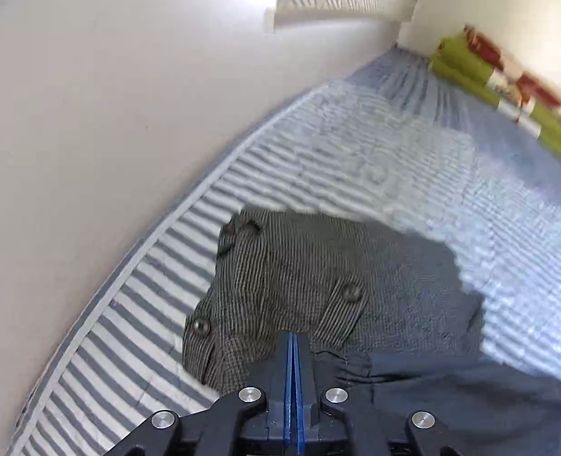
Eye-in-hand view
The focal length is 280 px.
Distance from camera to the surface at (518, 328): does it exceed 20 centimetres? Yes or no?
Yes

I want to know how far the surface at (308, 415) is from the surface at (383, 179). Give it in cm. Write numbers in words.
Forty-one centimetres

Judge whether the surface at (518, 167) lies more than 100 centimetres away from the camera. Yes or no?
No

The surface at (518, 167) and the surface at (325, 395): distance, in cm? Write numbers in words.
Ninety centimetres

